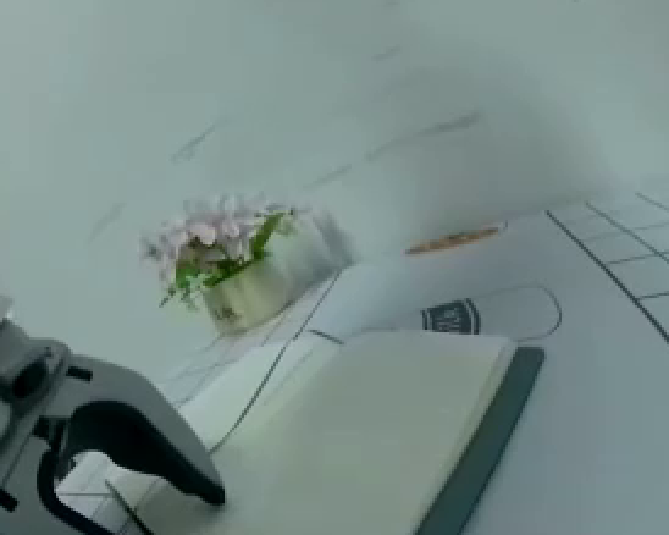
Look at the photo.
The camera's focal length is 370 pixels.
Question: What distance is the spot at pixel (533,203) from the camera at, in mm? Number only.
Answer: 488

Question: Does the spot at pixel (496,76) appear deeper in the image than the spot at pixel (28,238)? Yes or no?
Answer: no

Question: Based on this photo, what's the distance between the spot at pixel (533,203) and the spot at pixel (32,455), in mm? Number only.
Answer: 571

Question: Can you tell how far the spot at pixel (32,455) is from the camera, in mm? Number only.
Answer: 124

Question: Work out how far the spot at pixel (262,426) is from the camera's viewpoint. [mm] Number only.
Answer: 251

